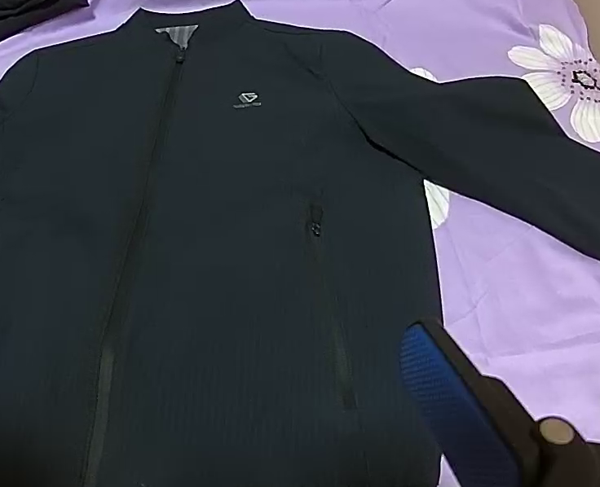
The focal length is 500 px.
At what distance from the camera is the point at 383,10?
0.68 m

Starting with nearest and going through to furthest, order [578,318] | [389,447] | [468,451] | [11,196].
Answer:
[468,451], [389,447], [578,318], [11,196]

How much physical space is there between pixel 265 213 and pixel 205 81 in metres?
0.23

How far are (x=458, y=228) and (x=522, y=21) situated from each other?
0.42 m

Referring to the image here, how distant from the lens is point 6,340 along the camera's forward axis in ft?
1.17

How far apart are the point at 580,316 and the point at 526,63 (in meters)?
0.38

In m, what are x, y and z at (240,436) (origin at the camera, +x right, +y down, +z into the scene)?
(-0.036, 0.136, 0.329)

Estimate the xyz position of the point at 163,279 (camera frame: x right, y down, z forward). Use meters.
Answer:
(-0.111, 0.031, 0.399)

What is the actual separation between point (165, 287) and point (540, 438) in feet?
1.16

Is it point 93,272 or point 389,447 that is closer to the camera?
point 389,447

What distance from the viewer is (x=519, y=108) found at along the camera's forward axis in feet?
1.64

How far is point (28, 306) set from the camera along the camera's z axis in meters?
0.38

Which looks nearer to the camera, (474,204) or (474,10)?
(474,204)

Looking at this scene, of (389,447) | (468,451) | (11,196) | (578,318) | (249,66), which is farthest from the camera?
(249,66)

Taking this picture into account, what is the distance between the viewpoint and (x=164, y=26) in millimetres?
647

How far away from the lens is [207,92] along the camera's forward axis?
556mm

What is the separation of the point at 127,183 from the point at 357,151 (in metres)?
0.23

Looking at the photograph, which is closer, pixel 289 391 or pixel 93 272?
pixel 289 391

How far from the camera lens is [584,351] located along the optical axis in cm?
37.4

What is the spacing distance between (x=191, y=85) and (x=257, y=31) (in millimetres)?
139

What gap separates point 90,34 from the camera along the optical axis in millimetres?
658

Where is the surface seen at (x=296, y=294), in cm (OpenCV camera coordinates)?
(-0.2, 4.0, 39.7)

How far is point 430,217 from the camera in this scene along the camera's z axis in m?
0.45
